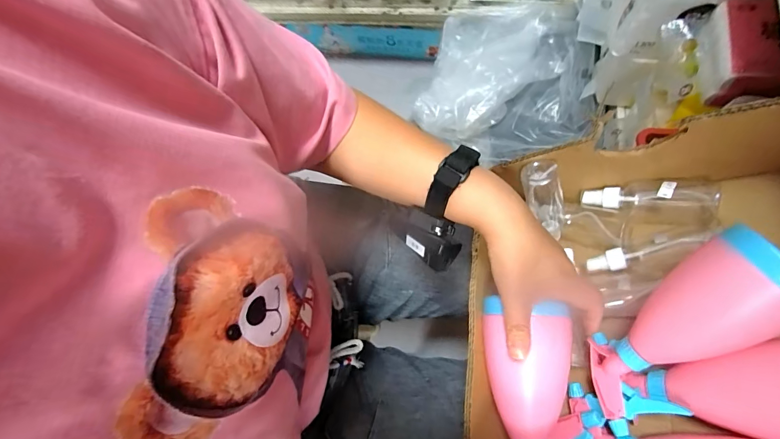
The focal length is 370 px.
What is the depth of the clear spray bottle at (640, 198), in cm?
40.4
